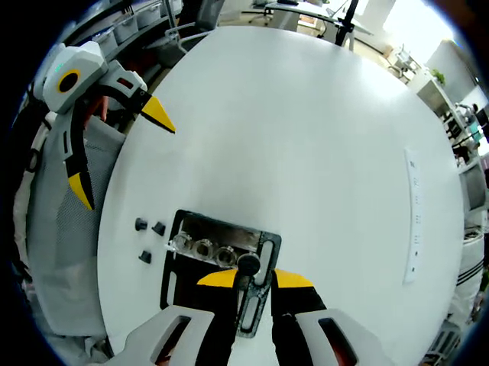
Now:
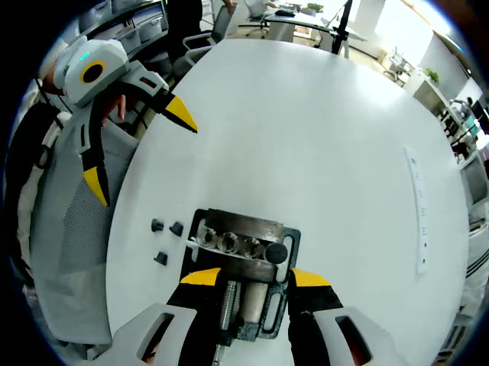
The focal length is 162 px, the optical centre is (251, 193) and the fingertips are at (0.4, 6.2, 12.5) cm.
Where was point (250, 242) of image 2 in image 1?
[225, 249]
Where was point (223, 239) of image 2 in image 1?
[198, 245]
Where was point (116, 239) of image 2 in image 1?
[105, 234]
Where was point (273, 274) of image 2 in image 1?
[247, 282]
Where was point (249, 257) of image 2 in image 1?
[223, 264]
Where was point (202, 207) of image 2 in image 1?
[183, 208]
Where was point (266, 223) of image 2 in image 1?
[242, 231]
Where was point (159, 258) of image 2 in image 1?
[143, 257]
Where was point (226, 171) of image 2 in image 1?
[209, 170]
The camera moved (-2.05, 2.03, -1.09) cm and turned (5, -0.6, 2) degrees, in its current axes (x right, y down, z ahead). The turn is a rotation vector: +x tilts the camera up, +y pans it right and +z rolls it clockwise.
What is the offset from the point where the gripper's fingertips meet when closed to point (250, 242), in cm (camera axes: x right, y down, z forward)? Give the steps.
Match in image 1: (225, 249)
Lens distortion: too large to triangulate
Depth by eye ≈ 15.1 cm
Right of the camera ≈ 0.0 cm
Down from the camera ≈ 4.7 cm
Offset = (right, down, depth) - fingertips = (0.0, 4.7, 15.1) - (0.4, 6.2, 12.5) = (-0.4, -1.5, 2.6) cm
Between the fingers? no
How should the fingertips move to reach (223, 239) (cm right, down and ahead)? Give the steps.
Match in image 1: (198, 245)
Lens distortion: too large to triangulate
Depth by eye ≈ 15.1 cm
Right of the camera ≈ -2.7 cm
Down from the camera ≈ 4.5 cm
Offset = (right, down, depth) - fingertips = (-2.7, 4.5, 15.1) - (0.4, 6.2, 12.5) = (-3.1, -1.7, 2.6) cm
Between the fingers? no
